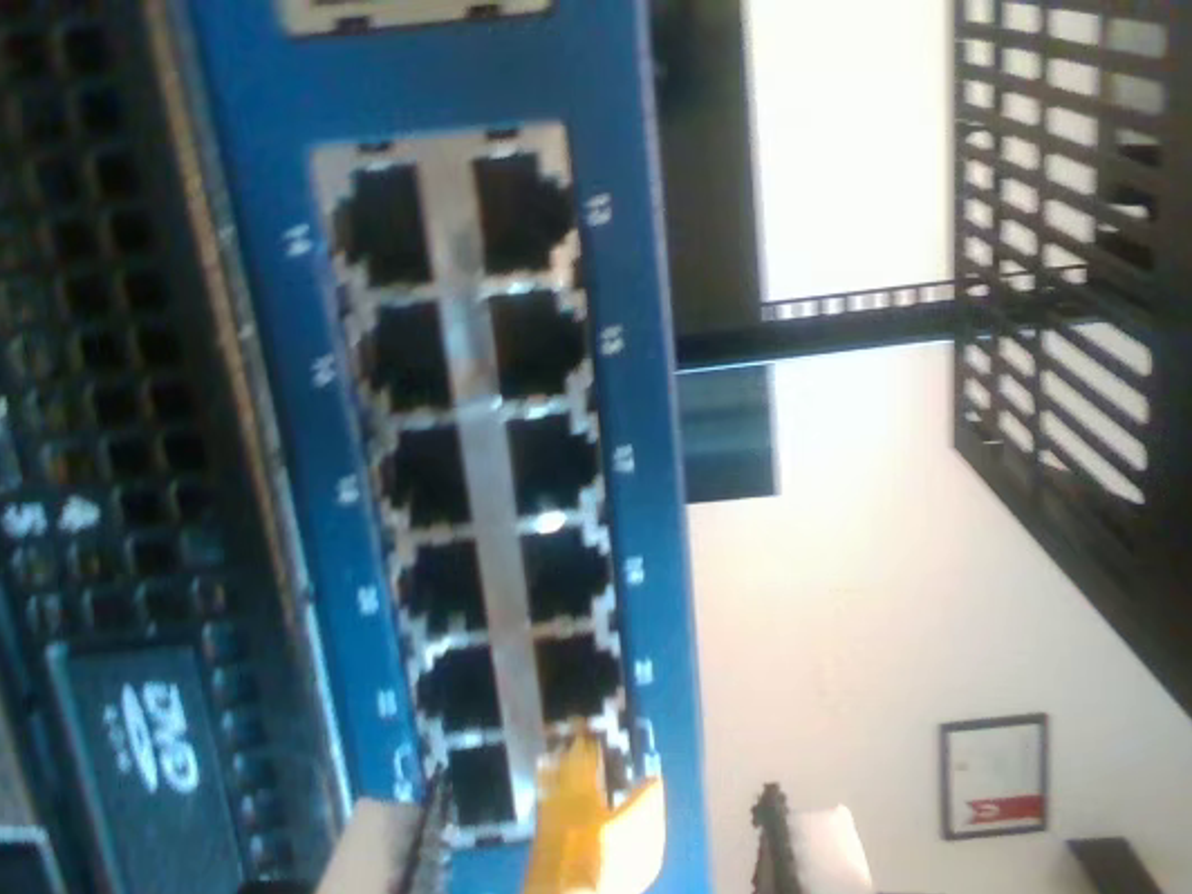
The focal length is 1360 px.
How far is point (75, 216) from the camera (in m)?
0.130
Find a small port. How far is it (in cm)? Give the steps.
Pixel: (538, 337)
Edges: (533, 291), (547, 394)
Apparent size = sqrt((547 - 533)^2 + (394 - 291)^2) = 104 px
Real size ≈ 1.1 cm
Distance from the camera = focal length * real size / apparent size = 1360 * 1.1 / 104 = 14.4 cm
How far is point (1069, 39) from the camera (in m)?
0.429
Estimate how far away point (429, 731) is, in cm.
16.7
